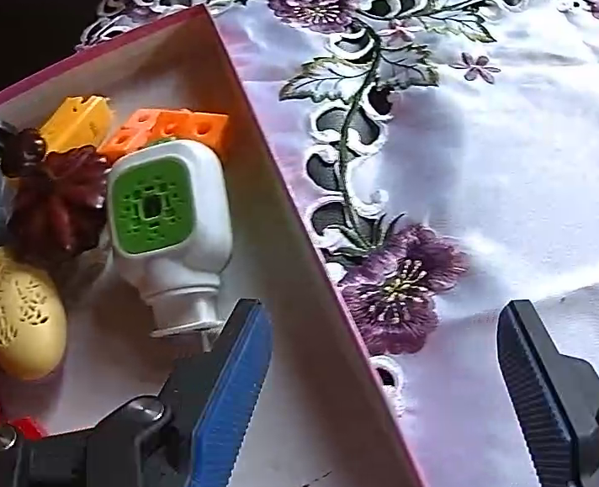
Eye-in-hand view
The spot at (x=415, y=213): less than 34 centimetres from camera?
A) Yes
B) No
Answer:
A)
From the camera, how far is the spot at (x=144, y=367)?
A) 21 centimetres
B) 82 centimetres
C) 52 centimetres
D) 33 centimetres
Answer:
A)
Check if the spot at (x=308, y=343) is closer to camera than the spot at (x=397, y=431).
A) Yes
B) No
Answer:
B)
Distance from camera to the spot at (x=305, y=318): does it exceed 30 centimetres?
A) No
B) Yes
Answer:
A)
